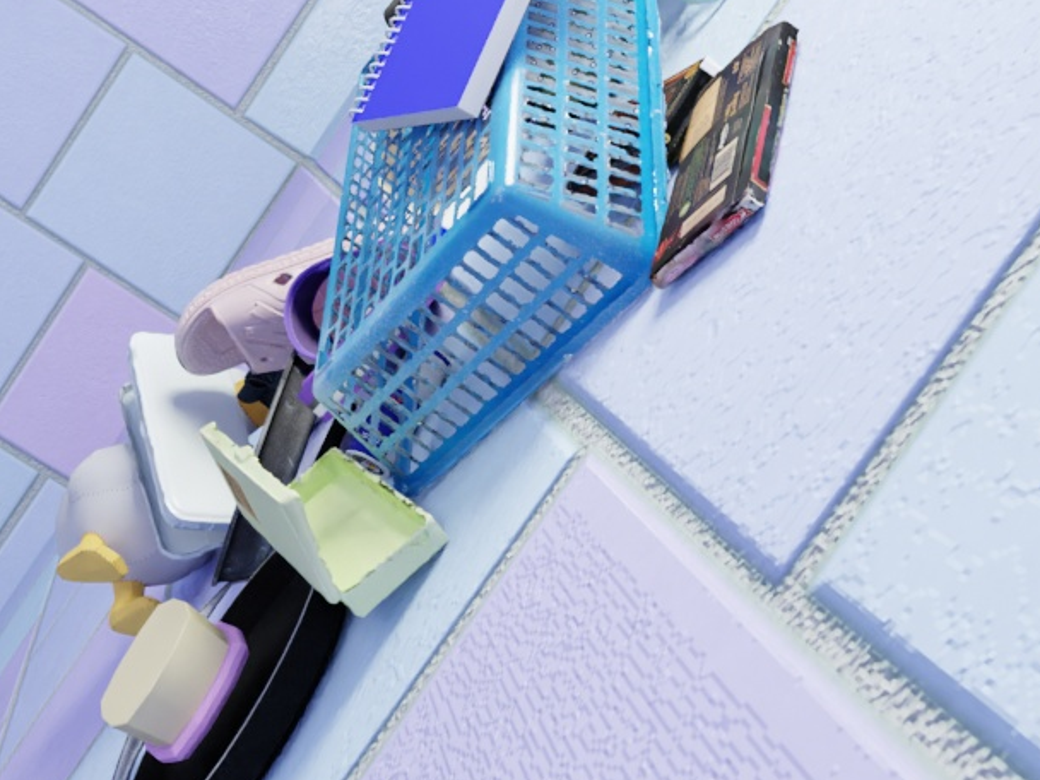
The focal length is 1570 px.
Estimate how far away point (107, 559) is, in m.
1.36
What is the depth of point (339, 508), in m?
0.86
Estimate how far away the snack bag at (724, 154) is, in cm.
77.7
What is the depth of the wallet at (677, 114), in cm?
92.3
